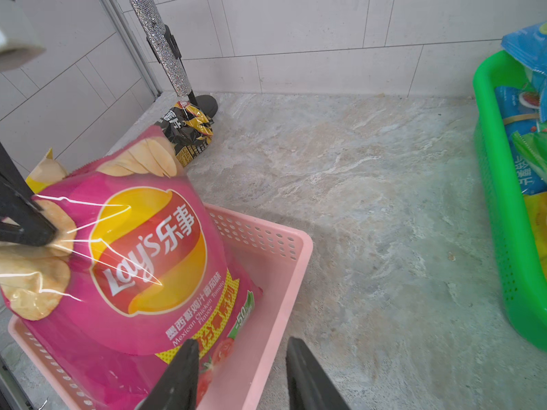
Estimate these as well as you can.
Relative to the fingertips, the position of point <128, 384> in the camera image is lower.
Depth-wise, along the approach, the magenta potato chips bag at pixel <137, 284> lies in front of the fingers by 6.6 centimeters.
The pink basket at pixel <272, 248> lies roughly 23.2 centimeters from the fingertips.
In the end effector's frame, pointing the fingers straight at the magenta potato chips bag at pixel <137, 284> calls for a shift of 7.8 centimeters left and 2.9 centimeters down.
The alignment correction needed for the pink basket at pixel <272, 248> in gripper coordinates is 3.9 centimeters right and 9.6 centimeters down.
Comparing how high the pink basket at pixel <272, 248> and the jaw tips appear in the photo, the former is higher.
